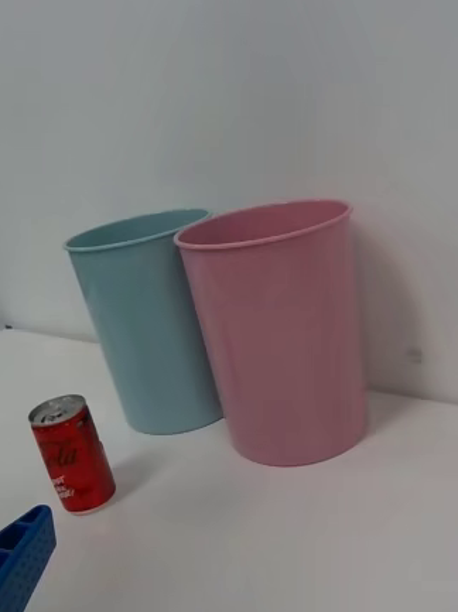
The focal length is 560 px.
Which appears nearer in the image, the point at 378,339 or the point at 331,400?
the point at 331,400

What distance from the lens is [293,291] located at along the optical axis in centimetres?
46.0

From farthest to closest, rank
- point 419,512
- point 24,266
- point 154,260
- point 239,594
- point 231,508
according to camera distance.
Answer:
1. point 24,266
2. point 154,260
3. point 231,508
4. point 419,512
5. point 239,594

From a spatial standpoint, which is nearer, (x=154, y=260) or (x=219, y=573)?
(x=219, y=573)

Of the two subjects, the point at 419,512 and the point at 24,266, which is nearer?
the point at 419,512

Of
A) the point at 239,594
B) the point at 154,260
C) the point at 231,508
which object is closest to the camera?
the point at 239,594

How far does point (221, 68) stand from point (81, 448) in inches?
16.30

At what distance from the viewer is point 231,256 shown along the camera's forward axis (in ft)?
1.486

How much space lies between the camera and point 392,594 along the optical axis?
35.7 centimetres

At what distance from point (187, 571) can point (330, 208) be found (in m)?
0.351

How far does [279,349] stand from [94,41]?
0.476 m

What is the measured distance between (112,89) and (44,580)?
0.569 metres

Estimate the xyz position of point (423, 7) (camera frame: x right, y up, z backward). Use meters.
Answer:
(0.159, 0.243, -0.467)

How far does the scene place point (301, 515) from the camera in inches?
17.78

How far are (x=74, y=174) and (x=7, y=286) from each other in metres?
0.364

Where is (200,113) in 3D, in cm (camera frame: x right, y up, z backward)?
(-3.2, 21.5, -65.0)

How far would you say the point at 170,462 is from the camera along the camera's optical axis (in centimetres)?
56.9

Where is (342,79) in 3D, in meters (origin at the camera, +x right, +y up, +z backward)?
(0.106, 0.209, -0.531)

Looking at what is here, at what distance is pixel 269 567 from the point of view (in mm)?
404

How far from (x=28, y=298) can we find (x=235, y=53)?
65.7 cm

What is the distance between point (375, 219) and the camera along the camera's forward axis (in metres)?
0.560

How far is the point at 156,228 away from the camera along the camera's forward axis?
27.37 inches

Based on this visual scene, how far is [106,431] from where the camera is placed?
25.85 inches
